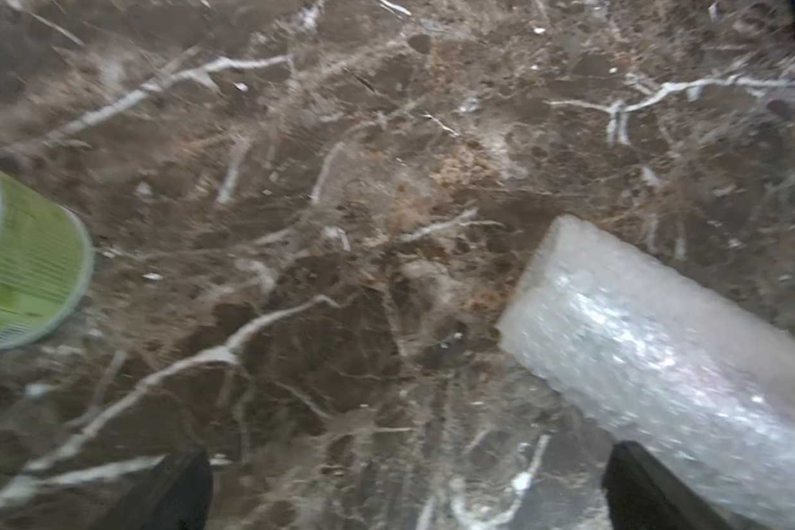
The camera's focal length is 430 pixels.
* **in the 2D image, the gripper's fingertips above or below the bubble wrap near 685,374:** below
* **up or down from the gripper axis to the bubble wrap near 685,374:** down
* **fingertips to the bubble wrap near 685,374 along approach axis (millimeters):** 69
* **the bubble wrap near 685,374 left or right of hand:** right
